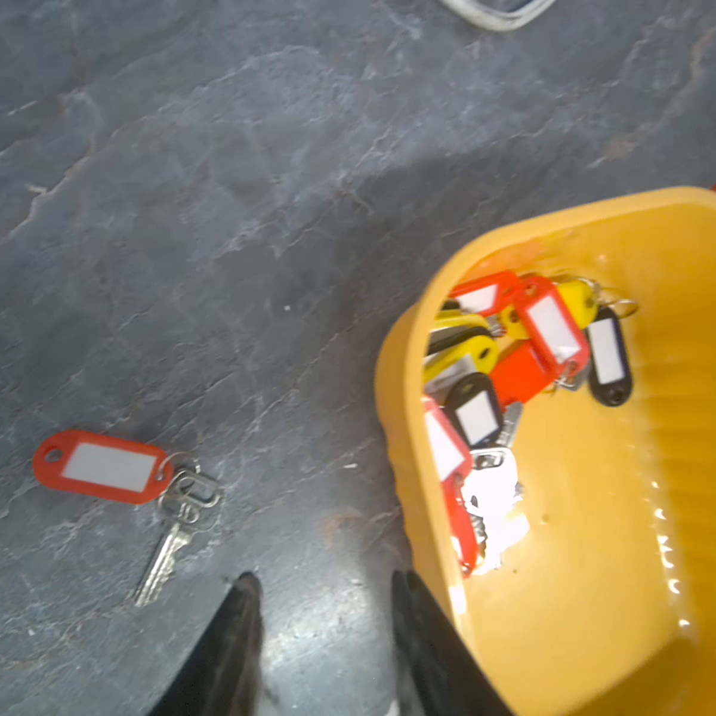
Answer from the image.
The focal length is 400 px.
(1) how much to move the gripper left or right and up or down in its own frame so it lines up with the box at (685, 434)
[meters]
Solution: right by 0.174 m, down by 0.028 m
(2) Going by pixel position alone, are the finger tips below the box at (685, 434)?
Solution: yes
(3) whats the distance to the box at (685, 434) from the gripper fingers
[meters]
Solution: 0.201 m
